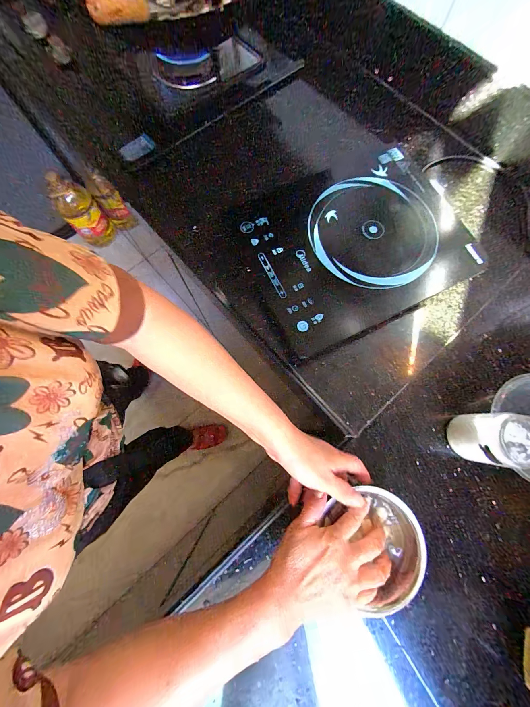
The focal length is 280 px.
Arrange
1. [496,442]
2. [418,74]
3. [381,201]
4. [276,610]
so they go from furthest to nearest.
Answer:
[418,74], [381,201], [496,442], [276,610]

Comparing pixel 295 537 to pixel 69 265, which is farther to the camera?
pixel 295 537

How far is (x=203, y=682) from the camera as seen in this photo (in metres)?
0.23

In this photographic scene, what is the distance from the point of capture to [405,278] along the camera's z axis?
16.59 inches

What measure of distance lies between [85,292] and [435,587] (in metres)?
0.53

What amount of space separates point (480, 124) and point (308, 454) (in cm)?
67.1

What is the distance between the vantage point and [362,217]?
17.61 inches

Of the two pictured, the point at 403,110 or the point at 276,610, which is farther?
the point at 403,110

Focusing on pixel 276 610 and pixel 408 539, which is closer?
pixel 276 610

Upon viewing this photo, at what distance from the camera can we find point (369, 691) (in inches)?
13.44

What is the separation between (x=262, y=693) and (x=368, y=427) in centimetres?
34.2

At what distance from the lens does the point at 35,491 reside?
0.21m

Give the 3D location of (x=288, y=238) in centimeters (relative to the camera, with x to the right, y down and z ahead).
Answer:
(3.7, -18.2, 43.7)

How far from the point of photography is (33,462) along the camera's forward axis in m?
0.20

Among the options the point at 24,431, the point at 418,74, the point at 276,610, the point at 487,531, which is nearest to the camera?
the point at 24,431

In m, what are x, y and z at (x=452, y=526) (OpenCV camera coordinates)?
(0.258, 0.238, 0.380)

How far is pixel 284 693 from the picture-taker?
0.33 m

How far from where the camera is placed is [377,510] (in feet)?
1.13

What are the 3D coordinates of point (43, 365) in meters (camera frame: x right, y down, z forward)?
(-0.163, 0.009, 0.203)

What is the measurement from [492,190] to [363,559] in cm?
64.1

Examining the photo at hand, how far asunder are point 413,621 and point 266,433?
316 millimetres

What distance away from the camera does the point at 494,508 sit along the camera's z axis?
1.247ft
